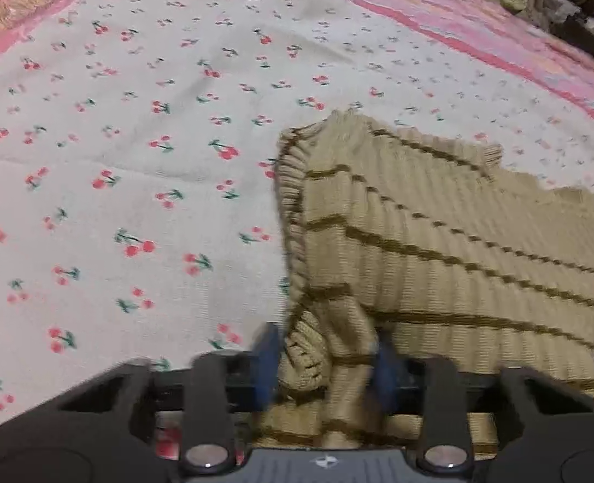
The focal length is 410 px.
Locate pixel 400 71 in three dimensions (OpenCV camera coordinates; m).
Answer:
(0.101, -0.168, 0.370)

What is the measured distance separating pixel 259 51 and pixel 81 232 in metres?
0.214

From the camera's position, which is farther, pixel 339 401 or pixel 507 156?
pixel 507 156

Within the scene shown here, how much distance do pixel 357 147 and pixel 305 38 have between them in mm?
183

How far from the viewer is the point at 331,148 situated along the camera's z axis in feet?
0.659

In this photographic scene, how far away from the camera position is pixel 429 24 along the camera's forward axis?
0.524m

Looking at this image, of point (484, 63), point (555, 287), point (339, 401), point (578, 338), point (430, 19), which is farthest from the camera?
point (430, 19)

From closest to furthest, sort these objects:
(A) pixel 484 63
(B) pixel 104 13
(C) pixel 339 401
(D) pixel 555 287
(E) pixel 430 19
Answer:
(C) pixel 339 401 < (D) pixel 555 287 < (B) pixel 104 13 < (A) pixel 484 63 < (E) pixel 430 19

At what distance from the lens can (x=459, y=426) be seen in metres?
0.067

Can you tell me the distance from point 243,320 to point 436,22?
0.579 metres

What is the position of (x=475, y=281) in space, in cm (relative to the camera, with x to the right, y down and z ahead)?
(7.7, 1.7, 16.4)

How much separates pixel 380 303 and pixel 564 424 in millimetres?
98

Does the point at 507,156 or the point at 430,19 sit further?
the point at 430,19

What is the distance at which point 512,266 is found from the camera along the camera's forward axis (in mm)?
183

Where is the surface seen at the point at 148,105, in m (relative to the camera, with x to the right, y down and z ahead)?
(-0.095, -0.085, 0.236)

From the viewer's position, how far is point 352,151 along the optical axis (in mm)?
210

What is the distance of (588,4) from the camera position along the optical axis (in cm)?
139.5

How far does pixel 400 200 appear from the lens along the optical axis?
0.191 meters

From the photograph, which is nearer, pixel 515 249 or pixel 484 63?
pixel 515 249

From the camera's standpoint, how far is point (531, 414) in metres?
0.065

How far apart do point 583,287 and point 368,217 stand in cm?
13.9

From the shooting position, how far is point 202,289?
0.169m

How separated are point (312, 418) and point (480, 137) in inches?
12.03
